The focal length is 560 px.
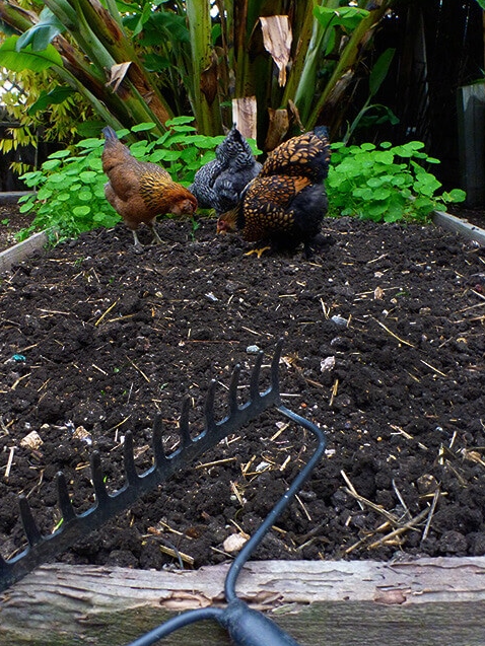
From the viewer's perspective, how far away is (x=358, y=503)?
125 centimetres

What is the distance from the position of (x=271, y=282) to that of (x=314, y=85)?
9.40ft

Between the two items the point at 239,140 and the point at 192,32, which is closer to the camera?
the point at 239,140

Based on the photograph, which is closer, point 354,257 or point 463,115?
point 354,257

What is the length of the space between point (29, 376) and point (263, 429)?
0.82m

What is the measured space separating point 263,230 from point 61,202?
4.61ft

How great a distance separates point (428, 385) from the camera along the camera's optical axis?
1.68 meters

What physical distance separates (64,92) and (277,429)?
4232 mm

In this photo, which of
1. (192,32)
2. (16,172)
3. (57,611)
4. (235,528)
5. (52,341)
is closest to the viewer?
(57,611)

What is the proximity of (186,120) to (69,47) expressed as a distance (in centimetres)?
136

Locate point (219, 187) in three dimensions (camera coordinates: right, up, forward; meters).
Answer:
(-0.14, 0.86, 3.55)

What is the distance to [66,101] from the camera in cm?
580

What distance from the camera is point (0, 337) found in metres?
2.09

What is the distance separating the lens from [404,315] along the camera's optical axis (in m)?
2.12

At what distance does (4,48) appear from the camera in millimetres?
4026

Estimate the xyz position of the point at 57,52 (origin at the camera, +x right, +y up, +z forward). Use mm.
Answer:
(-1396, 2041, 4267)

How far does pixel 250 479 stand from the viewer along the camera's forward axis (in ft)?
4.36

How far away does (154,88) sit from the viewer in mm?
4690

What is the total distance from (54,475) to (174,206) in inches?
87.4

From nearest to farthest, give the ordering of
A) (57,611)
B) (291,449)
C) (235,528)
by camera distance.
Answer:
(57,611) < (235,528) < (291,449)

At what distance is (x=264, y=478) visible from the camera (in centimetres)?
131

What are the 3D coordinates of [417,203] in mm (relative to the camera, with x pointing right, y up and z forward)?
(1105, 755, 3549)
